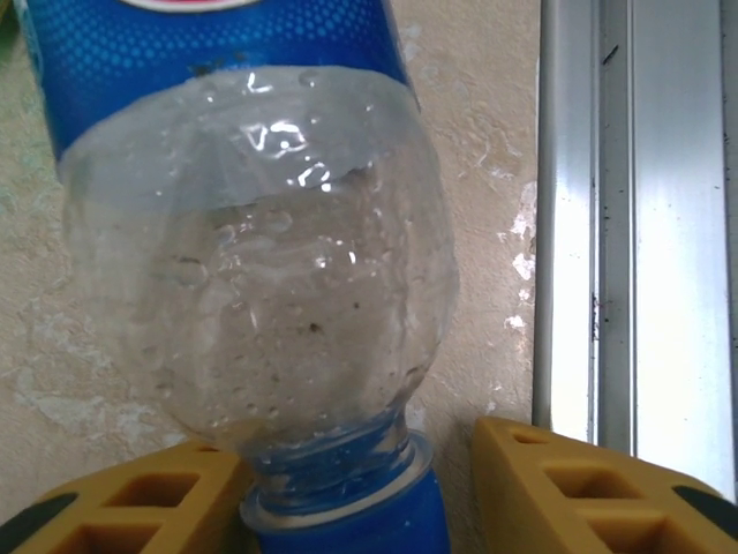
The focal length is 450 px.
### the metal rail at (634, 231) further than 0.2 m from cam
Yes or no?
No

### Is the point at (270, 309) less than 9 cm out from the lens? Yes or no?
Yes

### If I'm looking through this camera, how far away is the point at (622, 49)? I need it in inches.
4.1 in

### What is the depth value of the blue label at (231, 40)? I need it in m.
0.059 m

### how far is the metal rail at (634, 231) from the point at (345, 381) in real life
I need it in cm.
7.4 cm

